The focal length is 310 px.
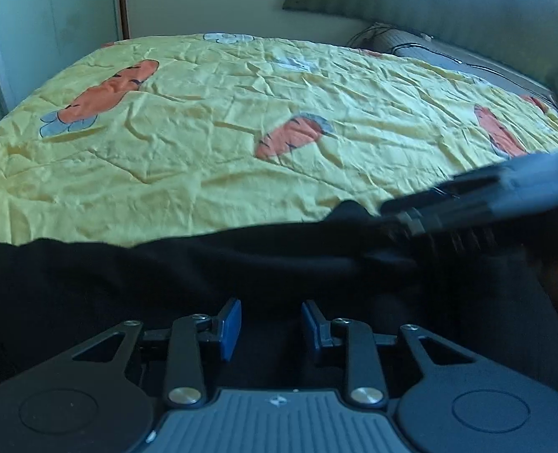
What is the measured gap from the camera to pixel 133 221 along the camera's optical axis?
0.675ft

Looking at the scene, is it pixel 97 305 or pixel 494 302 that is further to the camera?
pixel 494 302

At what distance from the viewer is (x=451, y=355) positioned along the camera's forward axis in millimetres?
74

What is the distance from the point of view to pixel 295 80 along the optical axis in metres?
0.398

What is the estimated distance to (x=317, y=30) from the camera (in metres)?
1.144

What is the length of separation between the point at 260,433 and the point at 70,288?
14.5cm

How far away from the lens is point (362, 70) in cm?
46.5

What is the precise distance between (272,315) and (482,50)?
1.623m

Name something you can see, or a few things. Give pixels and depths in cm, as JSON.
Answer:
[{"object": "pillow", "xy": [406, 46], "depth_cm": 85.4}, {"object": "yellow carrot-print bedspread", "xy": [239, 121], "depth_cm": 31.0}, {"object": "black pants", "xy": [156, 283], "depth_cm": 15.2}, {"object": "green padded headboard", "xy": [447, 0], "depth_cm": 93.5}]

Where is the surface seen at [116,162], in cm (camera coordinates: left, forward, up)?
(14.6, 24.9, 5.9)

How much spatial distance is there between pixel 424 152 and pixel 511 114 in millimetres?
389

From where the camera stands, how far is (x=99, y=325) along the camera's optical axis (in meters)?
0.137

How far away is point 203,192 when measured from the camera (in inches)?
9.17

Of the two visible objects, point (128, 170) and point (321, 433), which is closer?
point (321, 433)

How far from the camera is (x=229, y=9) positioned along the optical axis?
1.090m

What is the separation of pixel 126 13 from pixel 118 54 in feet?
3.193

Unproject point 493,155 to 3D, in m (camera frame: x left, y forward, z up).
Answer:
(-0.285, 0.333, 0.096)
